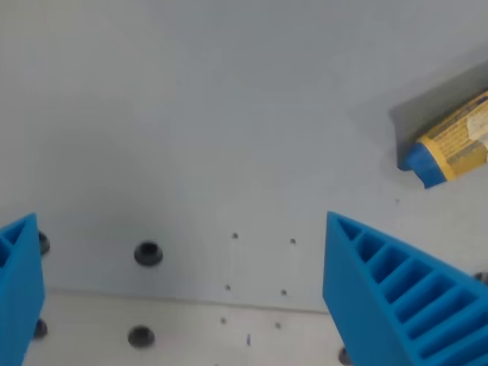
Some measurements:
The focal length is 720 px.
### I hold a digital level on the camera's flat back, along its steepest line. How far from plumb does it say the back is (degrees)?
69 degrees

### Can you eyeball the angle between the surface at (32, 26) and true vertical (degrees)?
90 degrees

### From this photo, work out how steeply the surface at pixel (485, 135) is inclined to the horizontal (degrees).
13 degrees

